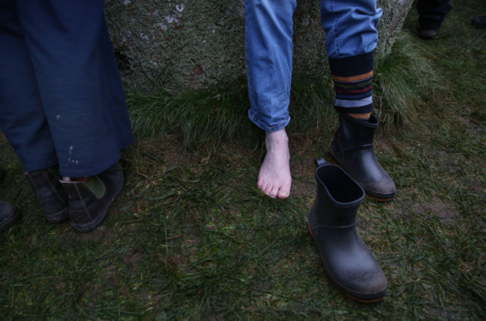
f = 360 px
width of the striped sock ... 4 in
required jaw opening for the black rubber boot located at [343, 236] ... 4 in
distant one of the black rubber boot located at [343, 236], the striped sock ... The striped sock
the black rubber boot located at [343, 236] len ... 14 in
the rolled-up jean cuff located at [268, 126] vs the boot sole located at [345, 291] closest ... The boot sole
